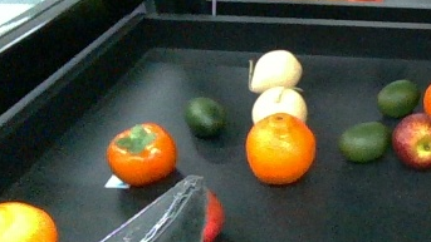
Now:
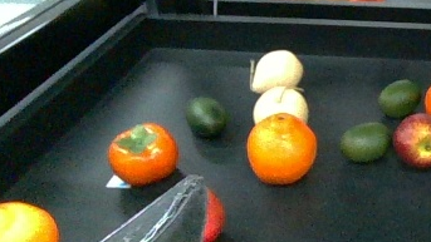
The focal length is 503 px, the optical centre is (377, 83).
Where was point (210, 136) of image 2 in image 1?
[209, 136]
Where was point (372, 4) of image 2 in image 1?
[371, 4]
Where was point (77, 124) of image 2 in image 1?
[75, 124]
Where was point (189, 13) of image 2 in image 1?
[187, 13]
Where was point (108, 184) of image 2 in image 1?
[107, 185]
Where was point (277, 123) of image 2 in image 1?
[275, 123]
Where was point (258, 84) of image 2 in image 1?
[256, 84]
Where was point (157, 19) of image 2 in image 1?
[156, 19]
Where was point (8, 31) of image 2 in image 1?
[6, 32]
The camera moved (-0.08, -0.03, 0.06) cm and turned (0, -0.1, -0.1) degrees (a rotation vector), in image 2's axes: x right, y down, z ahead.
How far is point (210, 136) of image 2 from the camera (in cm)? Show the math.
Match in image 1: (209, 136)
Lens distortion: small
With the camera's turn undone = (209, 136) rotated by (0, 0.1, 0.1) degrees = (210, 136)
Shift in x = 210 - 210 = 0 px, too small to triangulate
Estimated depth: about 79.2 cm
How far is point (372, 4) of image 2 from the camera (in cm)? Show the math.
Match in image 1: (371, 4)
Lens distortion: small
With the camera's turn undone = (371, 4) rotated by (0, 0.1, 0.1) degrees = (372, 4)
Shift in x = 372 - 372 = 0 px, too small to triangulate
Estimated depth: about 111.8 cm
